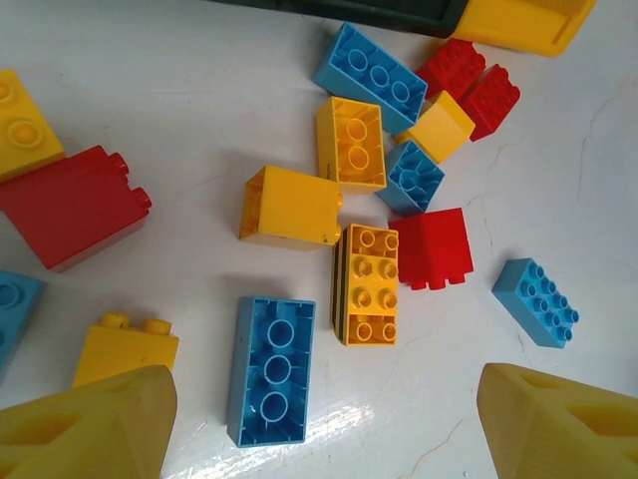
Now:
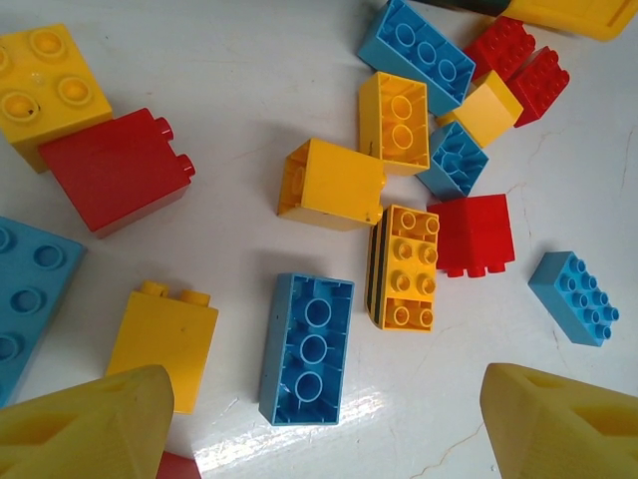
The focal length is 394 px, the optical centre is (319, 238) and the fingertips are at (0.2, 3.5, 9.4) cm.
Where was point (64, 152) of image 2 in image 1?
[16, 192]
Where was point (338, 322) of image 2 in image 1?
[302, 342]
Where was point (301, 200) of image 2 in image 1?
[258, 226]
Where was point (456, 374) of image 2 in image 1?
[423, 384]
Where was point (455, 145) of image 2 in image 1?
[412, 162]
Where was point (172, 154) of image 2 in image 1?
[127, 188]
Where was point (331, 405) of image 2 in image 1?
[297, 423]
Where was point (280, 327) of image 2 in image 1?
[244, 350]
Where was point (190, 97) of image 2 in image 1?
[147, 129]
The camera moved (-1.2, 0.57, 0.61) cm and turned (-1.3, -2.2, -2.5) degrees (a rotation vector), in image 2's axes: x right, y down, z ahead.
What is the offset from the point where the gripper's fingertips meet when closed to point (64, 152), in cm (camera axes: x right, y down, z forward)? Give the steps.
Same point in image 1: (16, 192)
Lens distortion: small
Without the rotation = (16, 192) rotated by (1.3, 2.2, 2.5) degrees = (41, 172)
Disparity in x = 41 - 64 = -23 px
Pixels from centre = 41 - 319 = -278 px
Depth = (focal length × move right - pixels from centre × move ahead) / disparity = (394 × (-1.2) - (-278) × 0.61) / (-23) = (-472.8 - (-169.58)) / (-23) = -303.22 / (-23) = 13.2 cm
Right of the camera ≈ -8.7 cm
Down from the camera ≈ -2.9 cm
Offset = (right, down, depth) - fingertips = (-8.7, -2.9, 13.2) - (0.2, 3.5, 9.4) = (-8.9, -6.4, 3.8) cm
Would the fingertips close on that exact spot? no
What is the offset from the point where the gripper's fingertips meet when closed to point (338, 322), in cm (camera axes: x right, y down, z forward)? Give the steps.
Same point in image 1: (302, 342)
Lens distortion: small
Without the rotation = (302, 342) rotated by (1.3, 2.2, 2.5) degrees = (313, 332)
Disparity in x = 313 - 338 = -25 px
Pixels from centre = 313 - 319 = -6 px
Depth = (focal length × move right - pixels from centre × move ahead) / disparity = (394 × (-1.2) - (-6) × 0.61) / (-25) = (-472.8 - (-3.66)) / (-25) = -469.14 / (-25) = 18.8 cm
Right of the camera = (x - centre x) × depth / focal length = (338 - 319) × 18.8 / 394 = 0.9 cm
Down from the camera = (y - centre y) × depth / focal length = (322 - 238) × 18.8 / 394 = 4.0 cm
Offset = (right, down, depth) - fingertips = (0.9, 4.0, 18.8) - (0.2, 3.5, 9.4) = (0.7, 0.5, 9.4) cm
Would the fingertips close on that exact spot? no
